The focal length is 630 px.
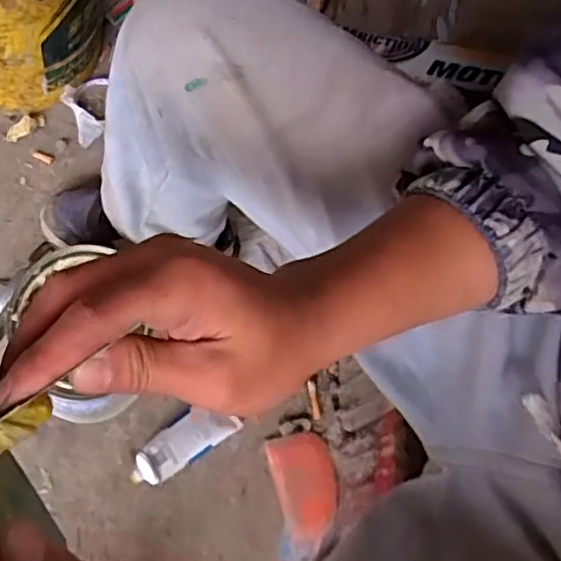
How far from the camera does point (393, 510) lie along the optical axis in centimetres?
49.6

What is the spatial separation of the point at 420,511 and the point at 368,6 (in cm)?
59.8

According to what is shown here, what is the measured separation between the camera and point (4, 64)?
724 mm

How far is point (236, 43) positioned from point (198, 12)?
0.03 meters

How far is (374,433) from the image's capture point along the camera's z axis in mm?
690

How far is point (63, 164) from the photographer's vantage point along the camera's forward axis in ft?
2.76

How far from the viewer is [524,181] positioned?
341 mm

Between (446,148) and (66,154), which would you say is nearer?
(446,148)

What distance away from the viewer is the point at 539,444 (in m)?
0.43

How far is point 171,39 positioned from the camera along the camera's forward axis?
38.1 cm

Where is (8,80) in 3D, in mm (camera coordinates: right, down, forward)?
(-361, -264, 761)

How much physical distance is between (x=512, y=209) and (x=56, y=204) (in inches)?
23.34

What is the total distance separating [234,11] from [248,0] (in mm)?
13

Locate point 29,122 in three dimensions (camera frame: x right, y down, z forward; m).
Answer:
(-0.358, -0.224, 0.835)

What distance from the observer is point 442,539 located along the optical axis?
1.559 ft

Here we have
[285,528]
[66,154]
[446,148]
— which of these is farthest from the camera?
[66,154]

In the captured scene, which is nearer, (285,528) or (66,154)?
(285,528)

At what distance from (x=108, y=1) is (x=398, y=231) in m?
0.76

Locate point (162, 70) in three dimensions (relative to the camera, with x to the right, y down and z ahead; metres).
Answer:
(-0.076, -0.138, 0.392)

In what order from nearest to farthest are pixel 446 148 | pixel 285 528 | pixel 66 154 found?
pixel 446 148, pixel 285 528, pixel 66 154

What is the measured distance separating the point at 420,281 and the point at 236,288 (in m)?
0.11

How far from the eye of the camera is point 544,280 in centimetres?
36.1
